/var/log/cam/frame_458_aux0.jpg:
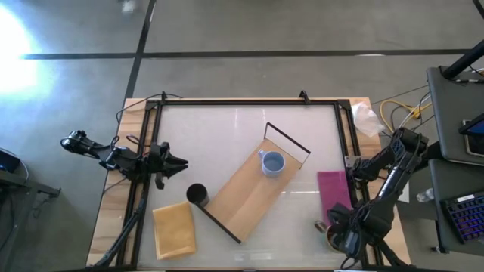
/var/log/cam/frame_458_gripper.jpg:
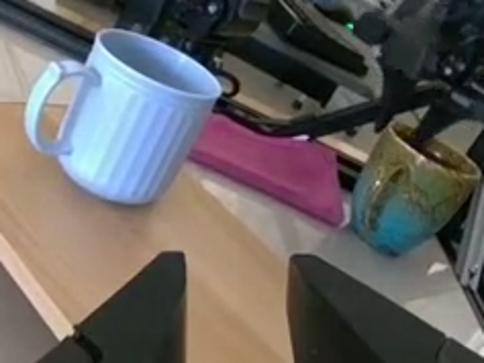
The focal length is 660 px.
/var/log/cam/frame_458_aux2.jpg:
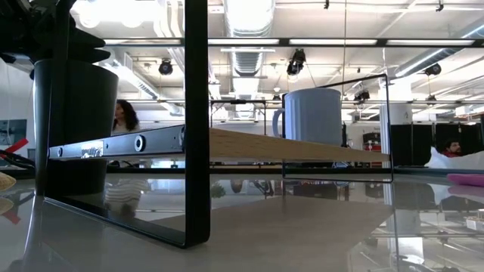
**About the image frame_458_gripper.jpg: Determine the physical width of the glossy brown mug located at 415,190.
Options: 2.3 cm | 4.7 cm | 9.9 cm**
9.9 cm

